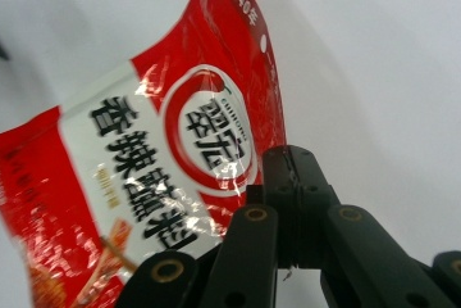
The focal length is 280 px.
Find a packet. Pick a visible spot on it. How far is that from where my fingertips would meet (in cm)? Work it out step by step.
Where the fingertips would meet: pixel (284, 170), depth ≈ 11.2 cm
Packet: pixel (123, 172), depth ≈ 16.9 cm
Forward = object depth − fingertip depth = 16.9 − 11.2 = 5.7 cm
Right of the fingertips ≈ -9.3 cm
Down from the fingertips ≈ 0.5 cm
Straight-line distance = √(forward² + right² + down²) = √(5.7² + (-9.3)² + 0.5²) = 10.9 cm
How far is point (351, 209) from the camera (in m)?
0.08
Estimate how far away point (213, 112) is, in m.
0.17
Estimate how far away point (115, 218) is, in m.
0.16
